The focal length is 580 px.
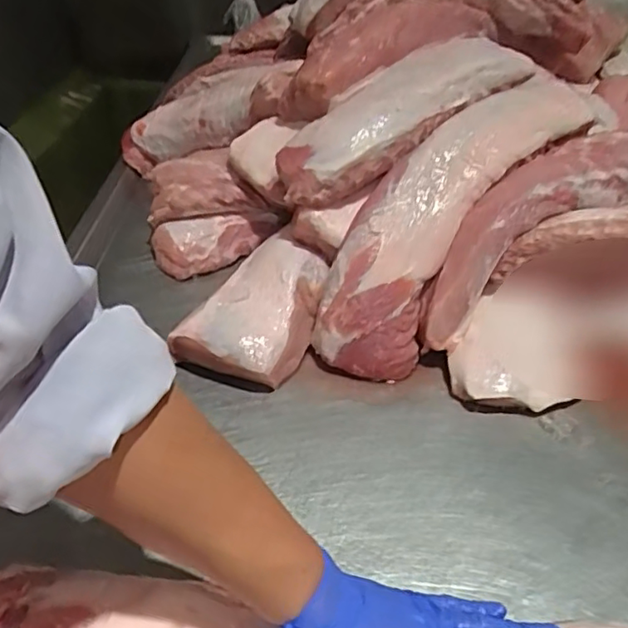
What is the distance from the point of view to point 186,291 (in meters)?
0.791

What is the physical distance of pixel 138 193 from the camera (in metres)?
1.046

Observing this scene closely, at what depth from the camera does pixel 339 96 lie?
75.9 cm

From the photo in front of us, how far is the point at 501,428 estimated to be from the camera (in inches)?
24.46

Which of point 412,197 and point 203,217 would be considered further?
point 203,217

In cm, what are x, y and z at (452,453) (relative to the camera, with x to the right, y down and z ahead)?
(14.1, 14.1, 59.4)

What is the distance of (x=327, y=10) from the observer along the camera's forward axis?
866mm

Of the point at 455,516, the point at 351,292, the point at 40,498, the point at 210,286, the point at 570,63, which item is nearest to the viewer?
the point at 40,498

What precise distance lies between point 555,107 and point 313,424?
519 millimetres

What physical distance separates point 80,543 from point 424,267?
0.446 m

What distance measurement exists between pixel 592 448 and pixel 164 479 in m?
0.474

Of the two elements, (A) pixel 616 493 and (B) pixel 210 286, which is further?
(B) pixel 210 286

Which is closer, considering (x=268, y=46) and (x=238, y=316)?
(x=238, y=316)

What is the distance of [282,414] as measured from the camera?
63.7 centimetres

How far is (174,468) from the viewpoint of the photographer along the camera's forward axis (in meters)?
0.313

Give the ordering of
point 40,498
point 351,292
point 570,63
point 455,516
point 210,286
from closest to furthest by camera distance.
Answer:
point 40,498 < point 455,516 < point 351,292 < point 210,286 < point 570,63

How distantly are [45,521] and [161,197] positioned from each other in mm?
469

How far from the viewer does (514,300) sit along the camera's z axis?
2.269ft

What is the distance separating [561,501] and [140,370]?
0.430 meters

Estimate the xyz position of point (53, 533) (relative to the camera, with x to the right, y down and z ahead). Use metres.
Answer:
(-0.227, 0.192, 0.509)

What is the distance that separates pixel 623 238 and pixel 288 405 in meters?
0.423

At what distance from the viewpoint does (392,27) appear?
835mm

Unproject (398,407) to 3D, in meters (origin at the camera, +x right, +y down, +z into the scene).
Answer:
(0.094, 0.104, 0.651)
